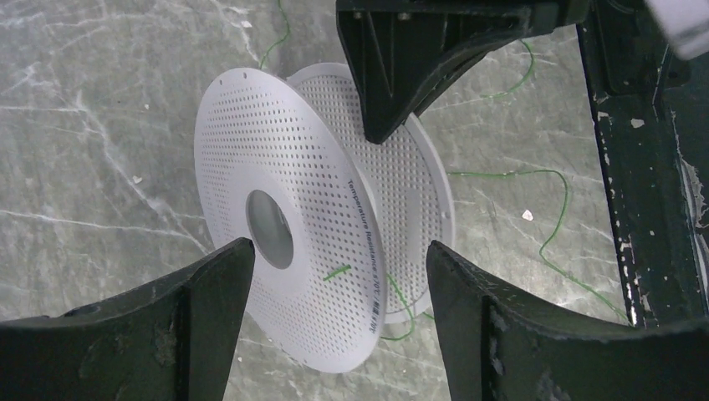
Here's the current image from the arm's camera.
The distance between the lens and the grey marbled counter at pixel (x=100, y=125) is 37.6 cm.
The range from the camera to the white perforated spool at pixel (x=276, y=167) is 20.0 cm.
The range from the camera to the spot at pixel (x=680, y=77) is 32.5 cm.
distance from the spot at pixel (x=463, y=205) to the grey marbled counter at pixel (x=100, y=125) is roughly 38.0 cm
The scene depth at the spot at pixel (x=463, y=205) is 34.0 cm.
The camera sees the spot at pixel (x=117, y=22) at a depth of 38.1 cm.
Measured from the camera, the spot at pixel (x=553, y=67) is 34.0 cm away.
